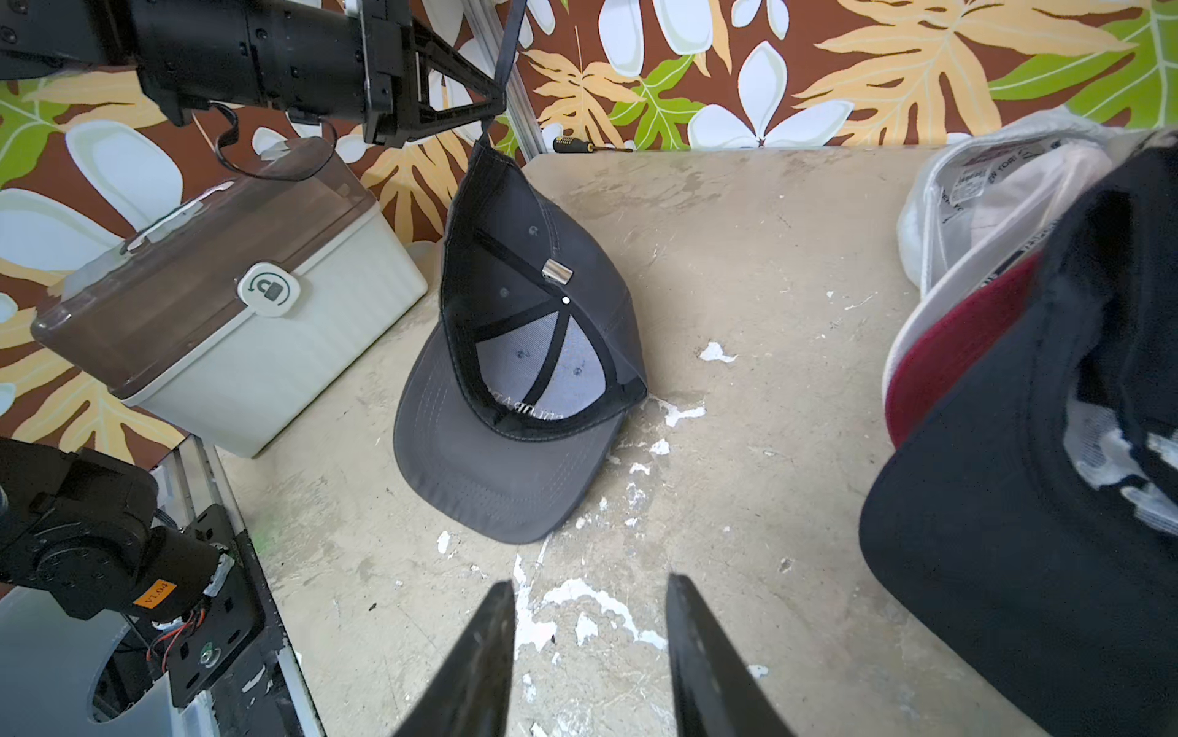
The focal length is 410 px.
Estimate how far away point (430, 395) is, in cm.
36.3
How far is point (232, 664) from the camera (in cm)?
33.6
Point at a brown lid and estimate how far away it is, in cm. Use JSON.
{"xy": [137, 308], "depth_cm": 39.9}
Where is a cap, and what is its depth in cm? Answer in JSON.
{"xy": [525, 385], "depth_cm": 36.4}
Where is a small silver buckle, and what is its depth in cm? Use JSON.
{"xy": [558, 272], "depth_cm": 33.3}
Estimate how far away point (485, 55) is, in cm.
75.3
